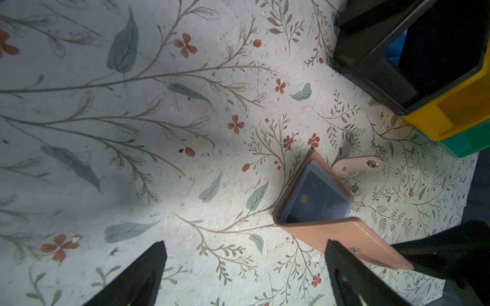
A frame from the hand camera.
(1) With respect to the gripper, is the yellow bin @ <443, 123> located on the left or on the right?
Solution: right
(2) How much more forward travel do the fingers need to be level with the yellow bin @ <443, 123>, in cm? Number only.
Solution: 16.0
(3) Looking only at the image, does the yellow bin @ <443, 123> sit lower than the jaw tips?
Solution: no
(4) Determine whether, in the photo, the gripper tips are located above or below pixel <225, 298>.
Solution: above
